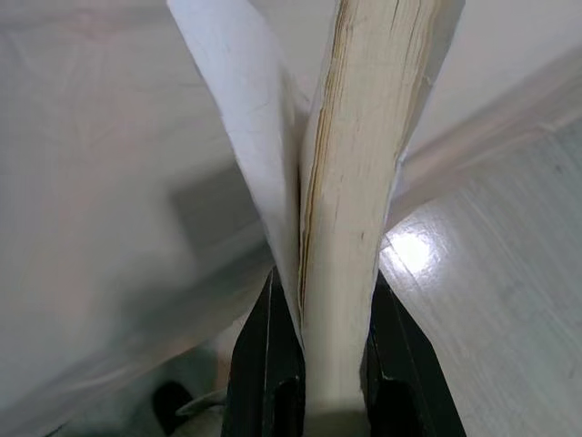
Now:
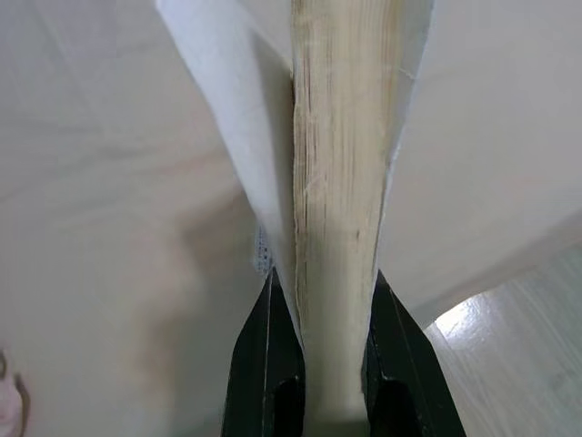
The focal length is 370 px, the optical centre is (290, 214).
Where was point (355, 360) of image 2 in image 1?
moved
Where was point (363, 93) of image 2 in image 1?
moved
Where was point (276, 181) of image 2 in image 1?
moved
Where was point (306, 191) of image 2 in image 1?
moved
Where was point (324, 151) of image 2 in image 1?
moved
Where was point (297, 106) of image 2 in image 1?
moved
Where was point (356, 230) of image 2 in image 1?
moved
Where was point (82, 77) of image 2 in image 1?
out of view
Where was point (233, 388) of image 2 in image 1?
on the gripper
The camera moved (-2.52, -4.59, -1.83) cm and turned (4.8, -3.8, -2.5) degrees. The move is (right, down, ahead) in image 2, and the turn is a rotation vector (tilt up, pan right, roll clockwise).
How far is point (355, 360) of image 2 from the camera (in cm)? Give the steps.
In image 1: it moved, so can't triangulate
Depth by eye ≈ 6.8 cm
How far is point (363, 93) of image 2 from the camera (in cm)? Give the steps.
In image 1: it moved, so can't triangulate
Depth by eye ≈ 6.6 cm
